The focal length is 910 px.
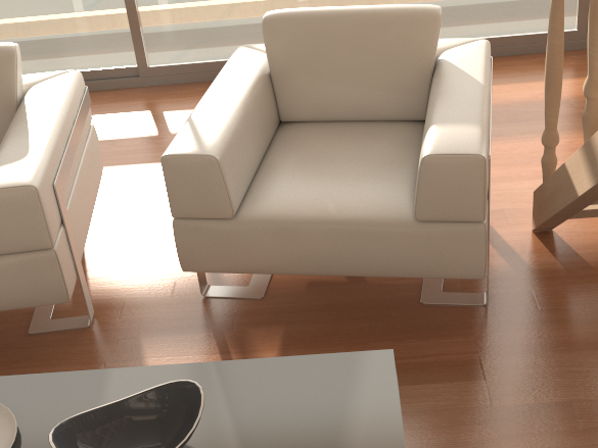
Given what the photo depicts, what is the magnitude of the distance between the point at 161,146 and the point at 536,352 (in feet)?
6.60

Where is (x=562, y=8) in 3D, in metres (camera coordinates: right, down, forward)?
(0.75, -0.61, 2.59)

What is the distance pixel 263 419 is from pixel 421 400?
60cm

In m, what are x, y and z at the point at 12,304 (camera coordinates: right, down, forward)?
(-0.81, 0.23, 2.59)

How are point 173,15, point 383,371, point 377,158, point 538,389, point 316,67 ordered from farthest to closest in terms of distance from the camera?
1. point 173,15
2. point 316,67
3. point 377,158
4. point 538,389
5. point 383,371

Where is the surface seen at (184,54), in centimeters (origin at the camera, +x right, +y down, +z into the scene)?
(-56, -83, 446)

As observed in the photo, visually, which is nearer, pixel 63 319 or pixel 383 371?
pixel 383 371

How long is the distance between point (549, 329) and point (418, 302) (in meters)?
0.40

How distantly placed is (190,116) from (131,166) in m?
1.14

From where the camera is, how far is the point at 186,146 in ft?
8.25

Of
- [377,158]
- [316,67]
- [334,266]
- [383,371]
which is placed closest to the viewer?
[383,371]

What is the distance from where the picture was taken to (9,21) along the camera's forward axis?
442cm

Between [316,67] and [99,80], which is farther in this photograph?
[99,80]

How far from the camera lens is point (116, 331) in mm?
2784

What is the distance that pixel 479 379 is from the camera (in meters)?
2.43

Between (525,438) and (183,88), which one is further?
(183,88)

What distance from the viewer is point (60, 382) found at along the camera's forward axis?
212cm

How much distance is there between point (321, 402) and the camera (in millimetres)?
1973

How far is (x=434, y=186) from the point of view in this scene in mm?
2371

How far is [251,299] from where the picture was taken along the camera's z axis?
286cm

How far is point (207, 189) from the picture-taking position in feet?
8.23

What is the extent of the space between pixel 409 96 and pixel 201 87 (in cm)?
178

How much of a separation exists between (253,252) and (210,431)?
755mm
